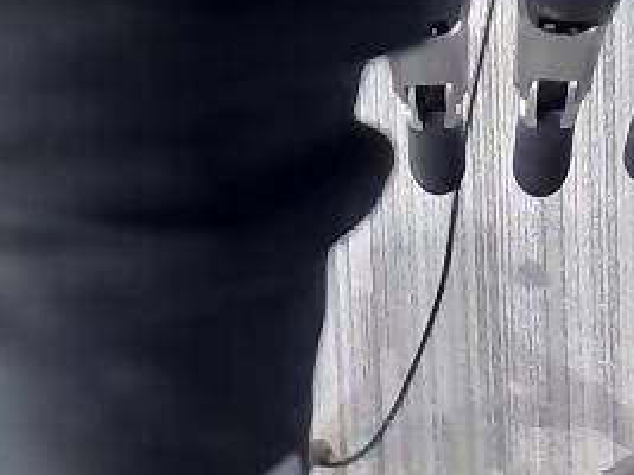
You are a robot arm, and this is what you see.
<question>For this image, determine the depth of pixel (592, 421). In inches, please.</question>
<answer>24 inches</answer>
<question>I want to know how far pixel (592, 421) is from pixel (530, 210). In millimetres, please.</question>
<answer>206 millimetres</answer>
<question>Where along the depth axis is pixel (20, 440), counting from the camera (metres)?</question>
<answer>0.07 metres</answer>
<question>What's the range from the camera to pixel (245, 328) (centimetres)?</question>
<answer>7 centimetres</answer>
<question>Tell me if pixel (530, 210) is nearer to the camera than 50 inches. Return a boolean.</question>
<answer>true</answer>
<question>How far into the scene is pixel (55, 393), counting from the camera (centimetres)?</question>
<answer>6 centimetres</answer>
